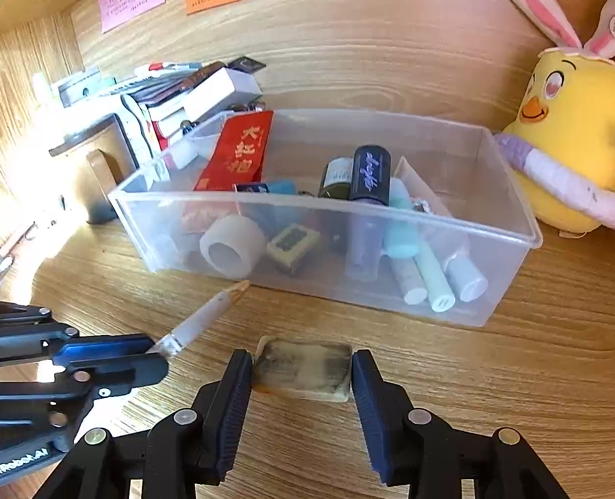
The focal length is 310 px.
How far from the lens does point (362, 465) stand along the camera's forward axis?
114 millimetres

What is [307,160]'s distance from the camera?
297mm

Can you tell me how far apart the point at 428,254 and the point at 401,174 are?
138mm

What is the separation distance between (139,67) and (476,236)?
50.3 centimetres

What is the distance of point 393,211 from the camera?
13.1 cm

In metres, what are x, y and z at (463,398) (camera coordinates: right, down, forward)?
(0.083, 0.075, 0.132)

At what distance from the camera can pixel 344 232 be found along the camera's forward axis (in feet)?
0.485

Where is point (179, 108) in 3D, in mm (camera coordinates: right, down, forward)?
(-158, -184, 336)

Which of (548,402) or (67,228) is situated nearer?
(548,402)

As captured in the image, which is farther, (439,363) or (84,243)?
(84,243)

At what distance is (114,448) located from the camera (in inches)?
2.29

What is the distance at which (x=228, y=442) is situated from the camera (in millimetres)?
69

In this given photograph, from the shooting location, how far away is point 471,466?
0.056 metres

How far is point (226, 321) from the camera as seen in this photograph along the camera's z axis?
18.7cm

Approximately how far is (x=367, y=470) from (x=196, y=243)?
166 millimetres

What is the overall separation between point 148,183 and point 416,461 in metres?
0.235

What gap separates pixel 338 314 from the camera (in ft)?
0.604

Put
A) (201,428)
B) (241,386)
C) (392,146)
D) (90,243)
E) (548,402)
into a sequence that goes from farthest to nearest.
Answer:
(90,243)
(392,146)
(548,402)
(241,386)
(201,428)

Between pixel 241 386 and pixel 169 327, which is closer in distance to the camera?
pixel 241 386

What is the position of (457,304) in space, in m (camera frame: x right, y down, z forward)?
(0.086, 0.030, 0.157)

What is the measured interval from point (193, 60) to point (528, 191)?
0.434 m

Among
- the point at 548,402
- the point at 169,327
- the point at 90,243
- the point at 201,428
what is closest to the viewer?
the point at 201,428

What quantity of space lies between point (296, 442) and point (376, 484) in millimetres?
44
